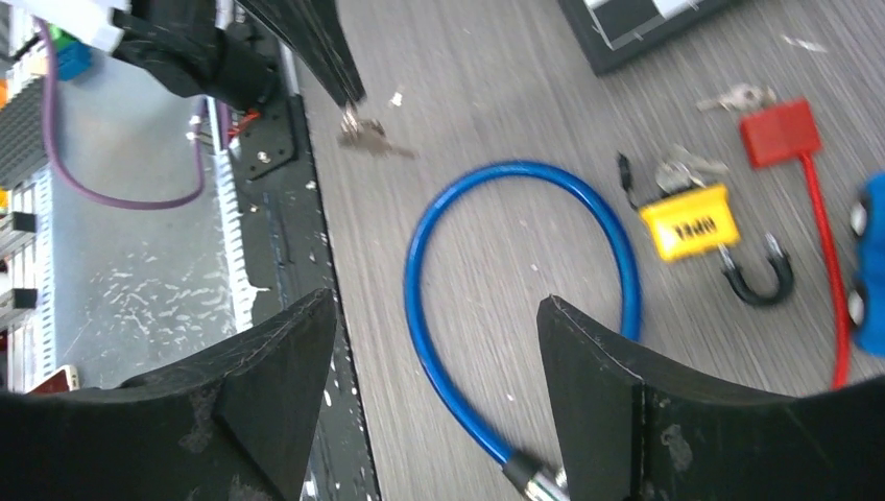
L/R offset to the blue toy car at pixel x=864, y=289 from the tips? Measure in cm. Return JSON. Count right as positive. -> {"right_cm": 21.9}
Left/right offset of the small silver key at pixel x=747, y=98 with respect to the end effector? Measure in cm. Return JSON. Positive means right. -> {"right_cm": 19.4}
The yellow padlock at pixel x=690, y=221 is on the left or the right of the end effector? Return JSON. -> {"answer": "right"}
